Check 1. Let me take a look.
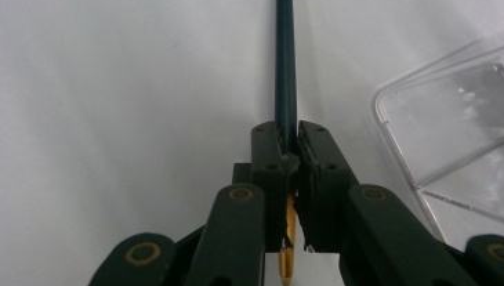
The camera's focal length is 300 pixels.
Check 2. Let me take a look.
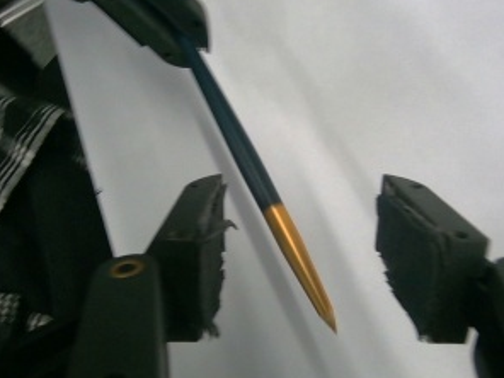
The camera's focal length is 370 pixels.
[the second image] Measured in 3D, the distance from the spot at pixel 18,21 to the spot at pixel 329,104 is 53.0 inches.
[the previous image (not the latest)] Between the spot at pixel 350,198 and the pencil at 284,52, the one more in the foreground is the spot at pixel 350,198.
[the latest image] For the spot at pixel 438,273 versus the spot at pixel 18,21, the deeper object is the spot at pixel 18,21.
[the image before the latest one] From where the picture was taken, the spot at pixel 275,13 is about 4.8 inches away.
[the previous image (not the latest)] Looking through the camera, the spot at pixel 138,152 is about 5.0 inches away.
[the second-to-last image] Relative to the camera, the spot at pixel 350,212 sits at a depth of 2.8 inches.
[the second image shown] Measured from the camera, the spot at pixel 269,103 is 7.7 inches away.
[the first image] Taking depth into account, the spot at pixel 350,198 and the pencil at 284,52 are 2.8 inches apart.
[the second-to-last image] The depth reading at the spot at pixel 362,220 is 2.5 inches.
